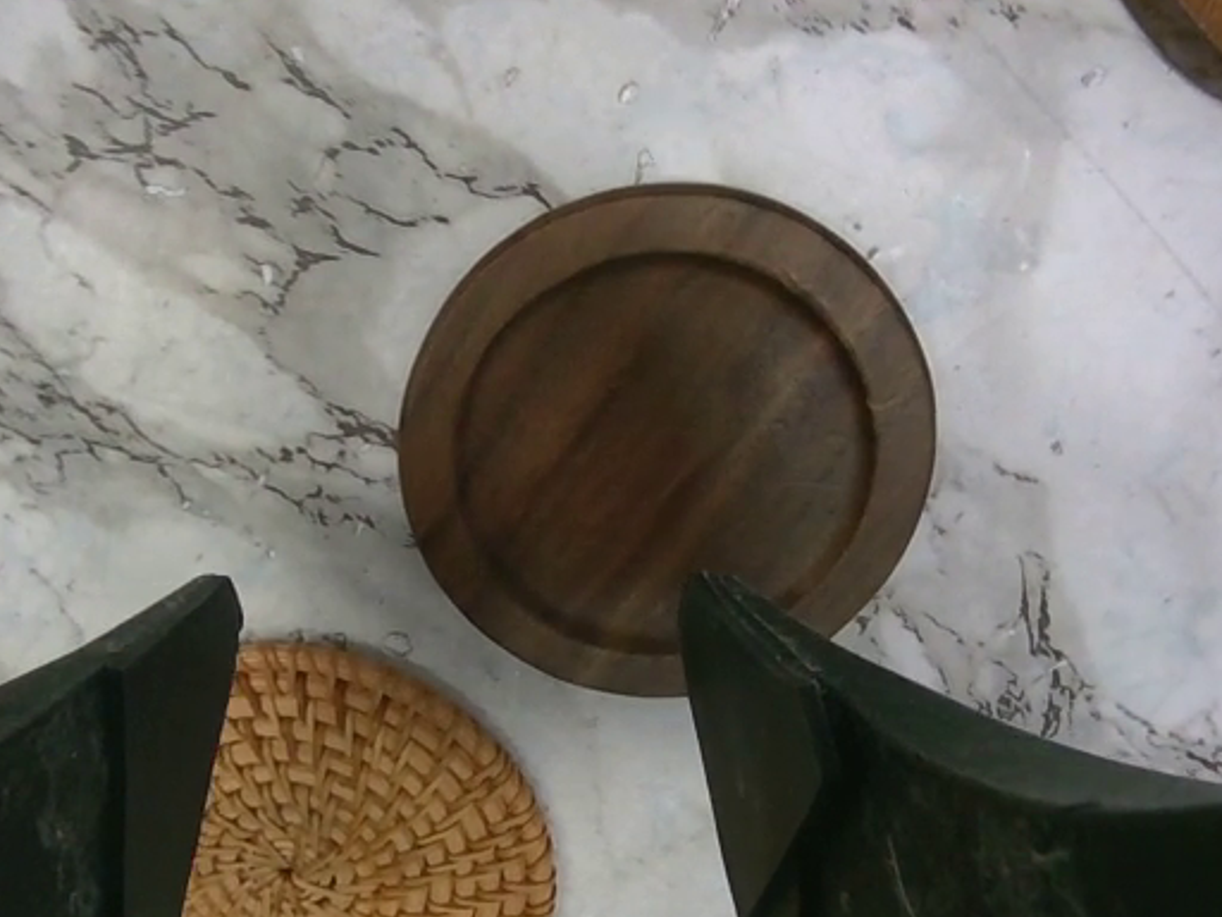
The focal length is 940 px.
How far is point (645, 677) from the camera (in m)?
0.173
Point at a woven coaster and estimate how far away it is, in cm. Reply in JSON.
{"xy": [371, 901], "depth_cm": 19.4}
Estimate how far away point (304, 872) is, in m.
0.192
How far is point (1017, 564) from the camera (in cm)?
16.6
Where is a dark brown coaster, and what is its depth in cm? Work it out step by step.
Location: (674, 385)
Edge pixels: (416, 533), (912, 332)
Size in pixels = √((912 − 416)² + (533 − 332)²) = 535 px
True size ≈ 8.9 cm
Distance = focal length × true size ÷ size in pixels = 940 × 8.9 ÷ 535 = 15.6 cm
